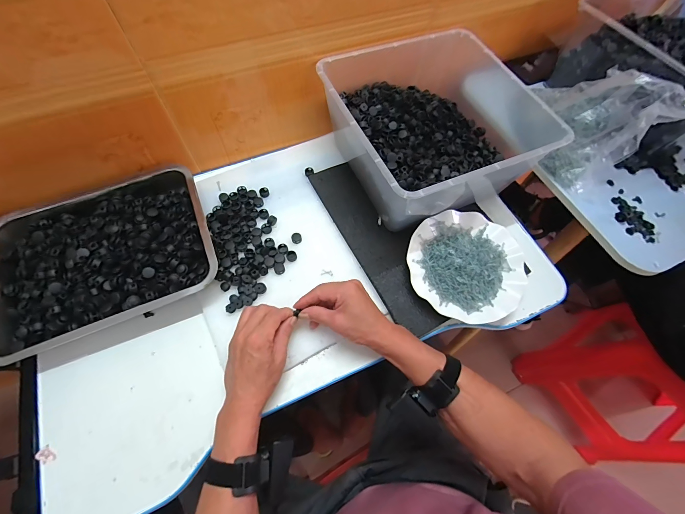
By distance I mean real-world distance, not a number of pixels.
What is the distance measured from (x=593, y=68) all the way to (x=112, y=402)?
0.962 metres

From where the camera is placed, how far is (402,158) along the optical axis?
515 mm

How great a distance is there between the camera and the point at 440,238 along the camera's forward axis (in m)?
0.500

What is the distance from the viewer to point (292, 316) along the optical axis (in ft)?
1.435

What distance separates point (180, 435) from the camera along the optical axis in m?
0.404

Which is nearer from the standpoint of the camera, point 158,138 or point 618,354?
point 158,138

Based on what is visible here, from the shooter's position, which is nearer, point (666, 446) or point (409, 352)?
point (409, 352)

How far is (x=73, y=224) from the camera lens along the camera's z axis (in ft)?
1.584

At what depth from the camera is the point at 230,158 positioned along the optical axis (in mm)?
596

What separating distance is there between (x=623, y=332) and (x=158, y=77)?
5.385 ft

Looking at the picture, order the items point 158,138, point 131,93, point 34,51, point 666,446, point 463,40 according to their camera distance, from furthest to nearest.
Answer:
point 666,446, point 463,40, point 158,138, point 131,93, point 34,51

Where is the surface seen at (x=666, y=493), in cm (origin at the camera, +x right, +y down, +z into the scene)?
(150.6, 109.6, 142.1)

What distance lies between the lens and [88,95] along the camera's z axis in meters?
0.423

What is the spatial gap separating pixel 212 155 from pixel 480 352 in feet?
3.796

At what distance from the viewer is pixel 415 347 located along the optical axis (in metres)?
0.402

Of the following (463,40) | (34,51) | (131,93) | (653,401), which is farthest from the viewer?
(653,401)

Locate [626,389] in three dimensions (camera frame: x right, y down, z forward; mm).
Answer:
(982, 459, 1058)

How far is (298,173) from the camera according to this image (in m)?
0.580

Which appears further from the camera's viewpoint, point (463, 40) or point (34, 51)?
point (463, 40)

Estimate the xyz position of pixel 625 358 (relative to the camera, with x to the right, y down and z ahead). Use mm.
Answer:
(694, 250, 751)

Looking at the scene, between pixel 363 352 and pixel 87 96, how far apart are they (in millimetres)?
530

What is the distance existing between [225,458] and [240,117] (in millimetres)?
500

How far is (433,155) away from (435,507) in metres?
0.525
